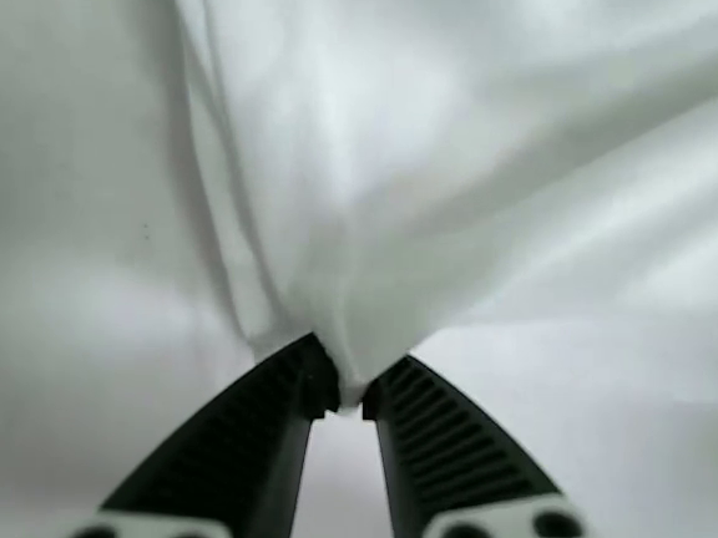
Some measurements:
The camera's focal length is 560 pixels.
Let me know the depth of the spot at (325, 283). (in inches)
5.7 inches.
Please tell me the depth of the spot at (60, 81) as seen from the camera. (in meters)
0.111 meters.
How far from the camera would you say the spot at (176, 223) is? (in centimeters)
12.5 centimeters.
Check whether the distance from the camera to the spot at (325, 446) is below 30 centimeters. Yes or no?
Yes.
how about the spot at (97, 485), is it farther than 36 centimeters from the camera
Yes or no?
No.
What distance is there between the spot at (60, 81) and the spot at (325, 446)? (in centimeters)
10.9 centimeters.
